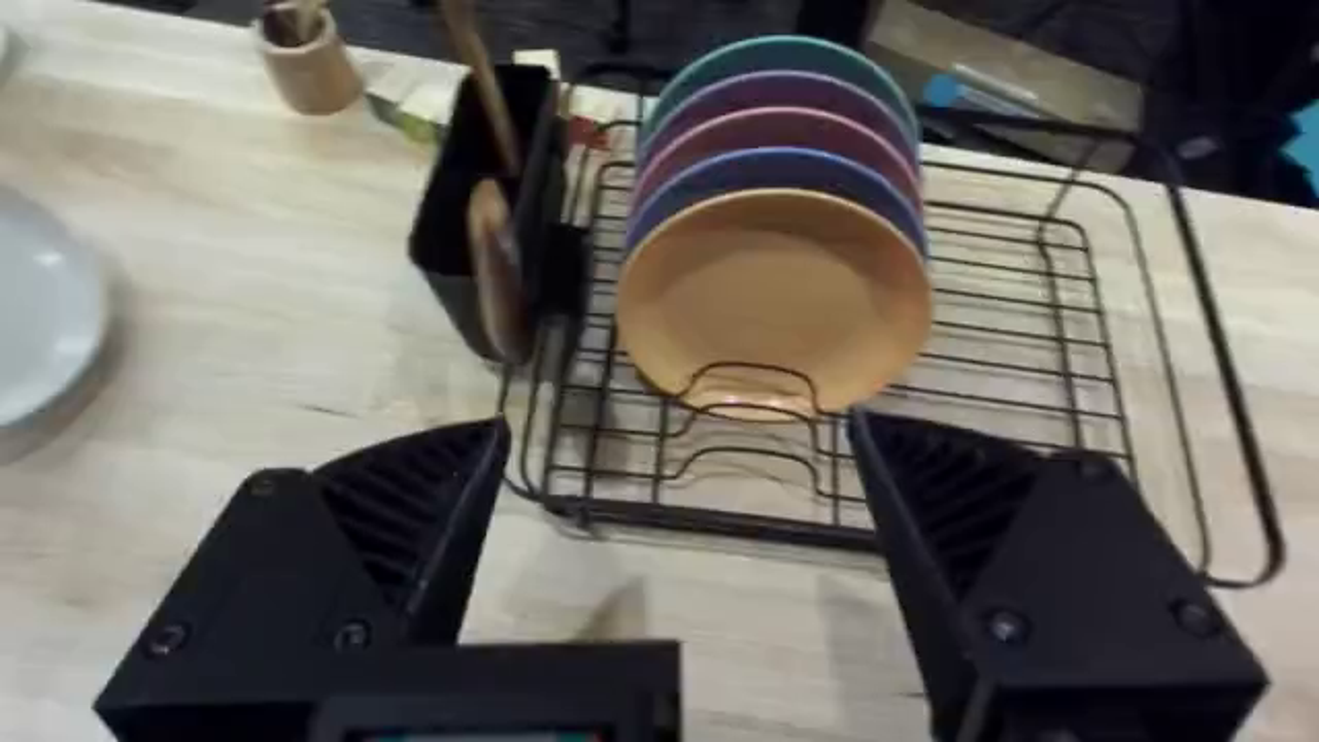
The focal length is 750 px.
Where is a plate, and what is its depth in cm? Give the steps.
Location: (771, 285)
Edge pixels: (619, 305), (930, 305)
Span in pixels = 930 - 619 = 311 px
Physical span ≈ 17.2 cm
Distance from the camera = focal length * physical span / span in pixels = 750 * 17.2 / 311 = 41.5 cm
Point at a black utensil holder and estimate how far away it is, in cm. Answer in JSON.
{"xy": [468, 163], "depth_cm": 45.2}
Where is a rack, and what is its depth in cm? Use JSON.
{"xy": [1056, 351], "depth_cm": 54.1}
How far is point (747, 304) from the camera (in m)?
0.44
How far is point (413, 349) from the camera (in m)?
0.50
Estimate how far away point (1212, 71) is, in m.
1.97
